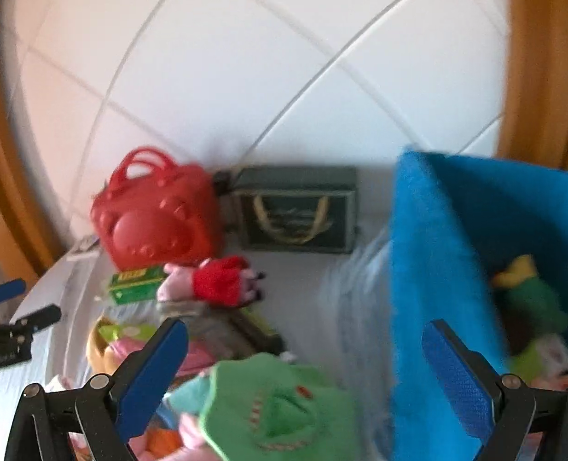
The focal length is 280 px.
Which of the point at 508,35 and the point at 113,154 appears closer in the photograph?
the point at 508,35

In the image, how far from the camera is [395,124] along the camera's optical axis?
2.064 ft

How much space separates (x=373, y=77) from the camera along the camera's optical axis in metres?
0.57

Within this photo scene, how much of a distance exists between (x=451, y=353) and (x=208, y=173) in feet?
1.98

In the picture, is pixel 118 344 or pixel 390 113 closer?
pixel 118 344

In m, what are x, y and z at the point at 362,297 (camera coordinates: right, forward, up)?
(0.147, 0.520, -0.127)

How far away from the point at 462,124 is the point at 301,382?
707 mm

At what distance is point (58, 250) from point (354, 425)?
1.09 m

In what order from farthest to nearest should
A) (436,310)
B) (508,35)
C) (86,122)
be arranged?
(86,122)
(508,35)
(436,310)

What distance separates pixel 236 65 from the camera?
22.25 inches

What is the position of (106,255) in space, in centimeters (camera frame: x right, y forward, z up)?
(-53.5, 73.7, -7.1)

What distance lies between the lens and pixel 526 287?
1.192 feet

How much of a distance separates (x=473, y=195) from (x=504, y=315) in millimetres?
216

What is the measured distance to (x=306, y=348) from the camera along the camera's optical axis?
1.489 feet

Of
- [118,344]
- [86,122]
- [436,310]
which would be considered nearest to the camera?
[436,310]

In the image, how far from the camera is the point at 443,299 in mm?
201

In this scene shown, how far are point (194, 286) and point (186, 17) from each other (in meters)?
0.59

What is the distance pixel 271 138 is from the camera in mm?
665

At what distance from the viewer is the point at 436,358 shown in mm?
91

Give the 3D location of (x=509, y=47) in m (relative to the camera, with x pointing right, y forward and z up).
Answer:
(0.534, 0.421, 0.454)

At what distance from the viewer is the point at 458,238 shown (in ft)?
0.70

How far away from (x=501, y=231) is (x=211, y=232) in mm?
601
